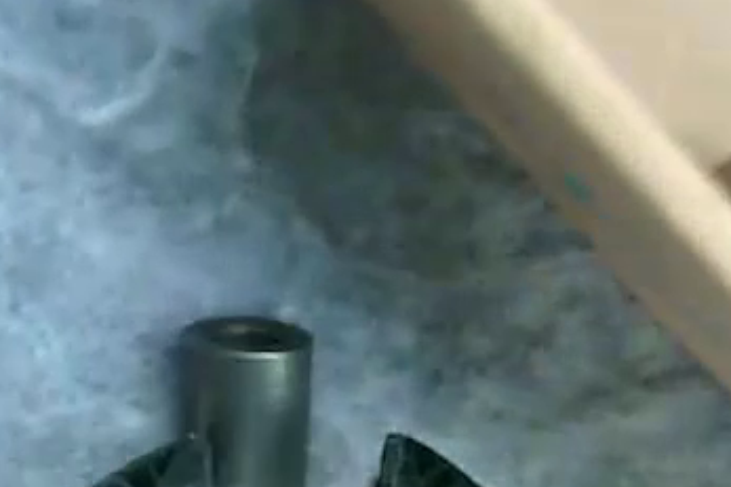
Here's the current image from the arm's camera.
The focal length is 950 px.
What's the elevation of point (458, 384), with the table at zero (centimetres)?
Its height is 0cm.

